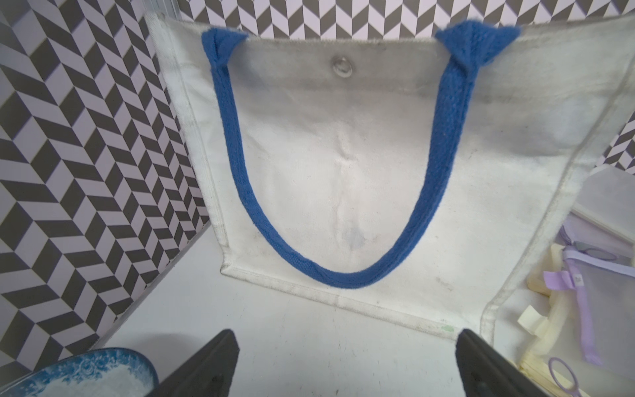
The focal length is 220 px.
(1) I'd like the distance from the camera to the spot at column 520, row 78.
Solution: 11.6 centimetres
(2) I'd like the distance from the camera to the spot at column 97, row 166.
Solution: 27.5 centimetres
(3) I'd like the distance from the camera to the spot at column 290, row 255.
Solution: 22.4 centimetres
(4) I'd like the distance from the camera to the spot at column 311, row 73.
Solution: 14.4 centimetres
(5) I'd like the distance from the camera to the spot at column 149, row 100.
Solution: 35.0 centimetres
